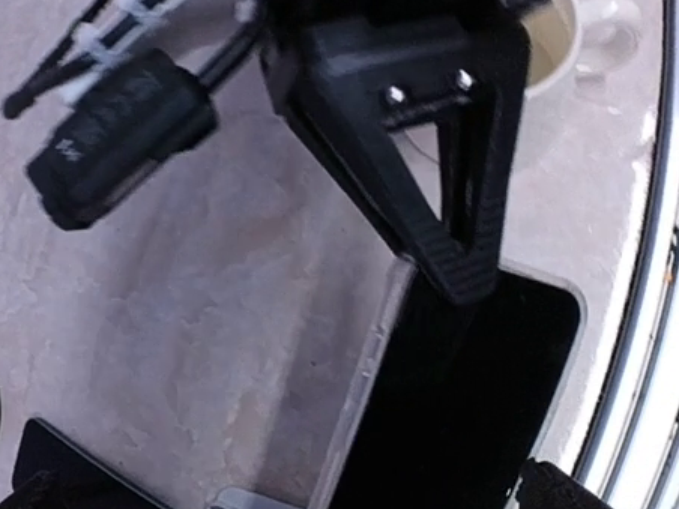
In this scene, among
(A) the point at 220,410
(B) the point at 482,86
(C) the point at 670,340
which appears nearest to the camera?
(B) the point at 482,86

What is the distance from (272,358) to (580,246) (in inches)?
7.12

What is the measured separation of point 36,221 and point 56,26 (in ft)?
0.582

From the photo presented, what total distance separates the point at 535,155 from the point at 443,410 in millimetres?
162

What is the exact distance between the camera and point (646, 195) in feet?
0.848

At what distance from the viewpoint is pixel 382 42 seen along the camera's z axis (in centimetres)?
12.6

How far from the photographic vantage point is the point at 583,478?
0.246m

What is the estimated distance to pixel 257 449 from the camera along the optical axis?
0.292 meters

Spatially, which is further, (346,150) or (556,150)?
(556,150)

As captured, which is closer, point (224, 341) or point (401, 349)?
point (401, 349)

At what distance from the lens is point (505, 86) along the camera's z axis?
0.137 m

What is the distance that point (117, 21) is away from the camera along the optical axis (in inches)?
4.44

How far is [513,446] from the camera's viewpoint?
164mm

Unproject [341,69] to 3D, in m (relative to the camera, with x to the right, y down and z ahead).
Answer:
(0.001, -0.045, 0.126)

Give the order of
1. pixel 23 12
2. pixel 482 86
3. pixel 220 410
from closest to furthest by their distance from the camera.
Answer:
pixel 482 86 < pixel 220 410 < pixel 23 12

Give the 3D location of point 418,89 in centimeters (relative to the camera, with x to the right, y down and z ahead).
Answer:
(2.1, -4.2, 13.1)

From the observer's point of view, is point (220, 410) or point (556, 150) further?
point (220, 410)

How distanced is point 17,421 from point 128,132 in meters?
0.331

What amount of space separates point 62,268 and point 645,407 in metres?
0.381

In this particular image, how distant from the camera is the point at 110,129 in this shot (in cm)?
11.9

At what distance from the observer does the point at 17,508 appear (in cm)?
7.2

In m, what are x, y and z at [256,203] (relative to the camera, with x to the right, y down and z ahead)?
(-0.049, -0.030, 0.312)

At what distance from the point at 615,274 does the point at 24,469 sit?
410 millimetres
